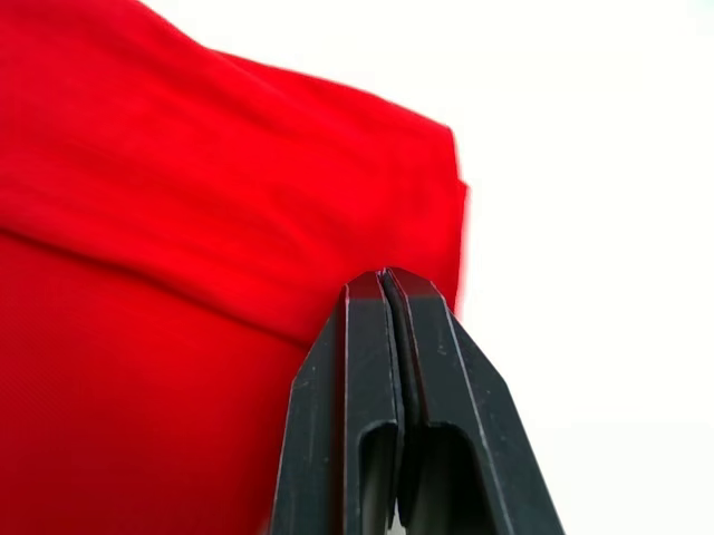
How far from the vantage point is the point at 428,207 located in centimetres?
11.3

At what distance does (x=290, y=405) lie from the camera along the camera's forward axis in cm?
5.8

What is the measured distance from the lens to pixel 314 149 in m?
0.120

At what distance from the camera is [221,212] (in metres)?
0.105

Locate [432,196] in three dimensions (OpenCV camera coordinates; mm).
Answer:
(20, -18, 115)

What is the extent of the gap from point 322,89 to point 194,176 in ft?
0.157

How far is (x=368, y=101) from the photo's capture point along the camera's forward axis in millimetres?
130

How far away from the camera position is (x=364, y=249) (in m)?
0.105

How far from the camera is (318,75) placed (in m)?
0.136

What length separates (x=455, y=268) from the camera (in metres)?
0.105

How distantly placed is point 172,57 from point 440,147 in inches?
3.10

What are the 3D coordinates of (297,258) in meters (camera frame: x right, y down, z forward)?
(-0.014, -0.001, 0.102)

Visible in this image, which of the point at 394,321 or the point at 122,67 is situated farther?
the point at 122,67

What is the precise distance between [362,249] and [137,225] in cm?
5.1

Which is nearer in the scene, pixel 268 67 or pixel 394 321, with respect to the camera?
pixel 394 321

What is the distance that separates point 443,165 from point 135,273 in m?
0.082

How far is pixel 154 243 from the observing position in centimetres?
9.6

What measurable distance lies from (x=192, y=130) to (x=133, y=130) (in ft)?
0.048

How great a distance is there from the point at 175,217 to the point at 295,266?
30mm

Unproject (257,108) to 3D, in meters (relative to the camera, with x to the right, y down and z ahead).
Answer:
(-0.028, -0.043, 0.121)
